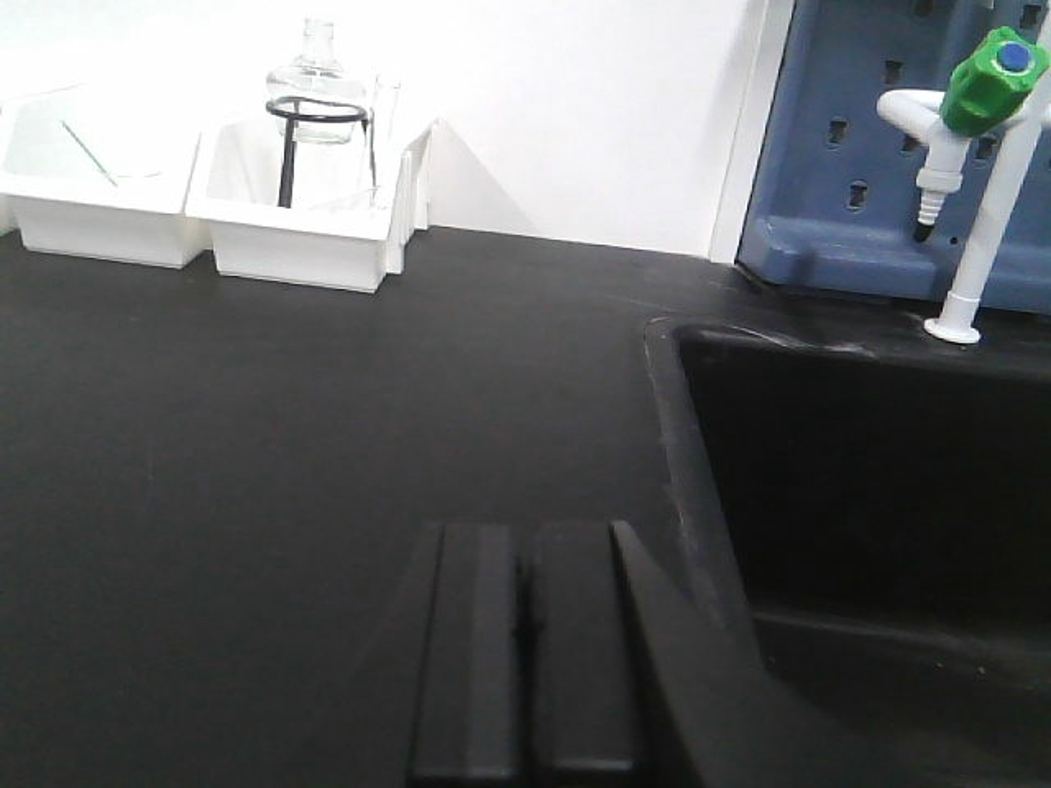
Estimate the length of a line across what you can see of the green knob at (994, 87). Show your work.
Real span ≈ 4.0 cm
Endpoints: (959, 63), (1021, 106)
Span in pixels = √((1021 - 959)² + (106 - 63)²) = 75 px
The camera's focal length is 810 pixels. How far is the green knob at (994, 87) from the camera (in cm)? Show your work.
Distance from the camera = focal length · real span / span in pixels = 810 · 4.0 / 75 = 43.2 cm
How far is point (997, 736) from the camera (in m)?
0.63
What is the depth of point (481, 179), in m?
0.82
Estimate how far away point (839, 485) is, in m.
0.68
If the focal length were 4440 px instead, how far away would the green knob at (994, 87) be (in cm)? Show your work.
Distance from the camera = focal length · real span / span in pixels = 4440 · 4.0 / 75 = 236.8 cm
